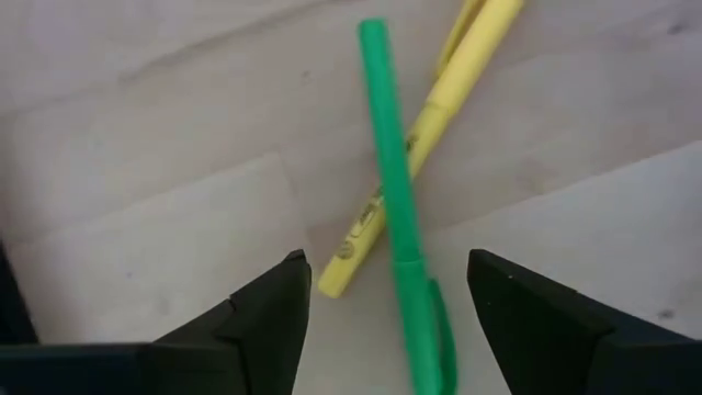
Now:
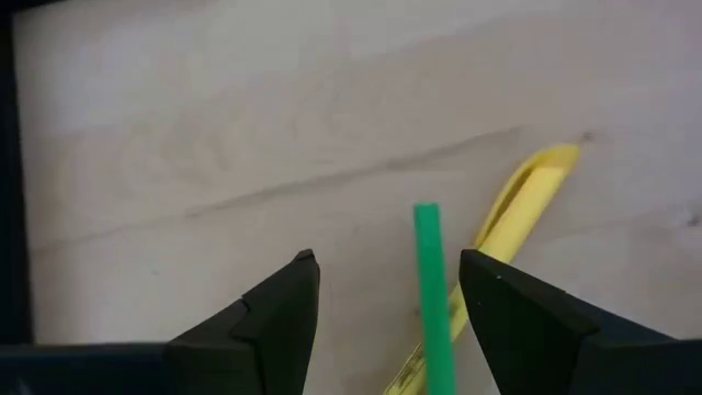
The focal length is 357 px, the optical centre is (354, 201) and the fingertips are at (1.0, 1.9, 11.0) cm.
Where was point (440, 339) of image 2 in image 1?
[398, 175]
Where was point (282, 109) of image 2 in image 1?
out of view
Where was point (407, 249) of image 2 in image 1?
[360, 87]
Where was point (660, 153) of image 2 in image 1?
out of view
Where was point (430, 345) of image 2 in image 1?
[389, 187]
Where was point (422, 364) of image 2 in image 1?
[382, 201]
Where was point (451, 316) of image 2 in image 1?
[408, 151]
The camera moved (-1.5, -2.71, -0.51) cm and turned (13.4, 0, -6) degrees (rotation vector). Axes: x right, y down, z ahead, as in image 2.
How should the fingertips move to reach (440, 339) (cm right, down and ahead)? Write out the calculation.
Same point in image 1: (398, 175)
Lens distortion: small
Corrected for the turn = (398, 175) rotated by (-13.4, 0, 6) degrees = (397, 264)
Parallax in y = 264 − 339 = -75 px
Pixels from centre = 264 − 201 = 63 px
Depth = (focal length × move down − pixels from centre × move ahead) ÷ parallax = (357 × (-2.71) − 63 × (-0.51)) ÷ (-75) = (-967.47 − (-32.13)) ÷ (-75) = -935.34 ÷ (-75) = 12.5 cm
Right of the camera = (x − centre x) × depth ÷ focal length = (440 − 354) × 12.5 ÷ 357 = 3.0 cm
Down from the camera = (y − centre y) × depth ÷ focal length = (339 − 201) × 12.5 ÷ 357 = 4.8 cm
From the fingertips = (right, down, depth) − fingertips = (3.0, 4.8, 12.5) − (1.0, 1.9, 11.0) = (2.0, 2.9, 1.5) cm
Would the fingertips close on that exact spot? no
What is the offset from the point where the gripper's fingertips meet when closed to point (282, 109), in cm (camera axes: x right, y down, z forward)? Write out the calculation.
Same point in image 1: out of view, so can't triangulate
Depth by eye ≈ 15.0 cm
Right of the camera = (x − centre x) × depth ÷ focal length = (282 − 354) × 15.0 ÷ 357 = -3.0 cm
Down from the camera = (y − centre y) × depth ÷ focal length = (109 − 201) × 15.0 ÷ 357 = -3.9 cm
From the fingertips = (right, down, depth) − fingertips = (-3.0, -3.9, 15.0) − (1.0, 1.9, 11.0) = (-4.0, -5.8, 4.0) cm
Would the fingertips close on that exact spot? no
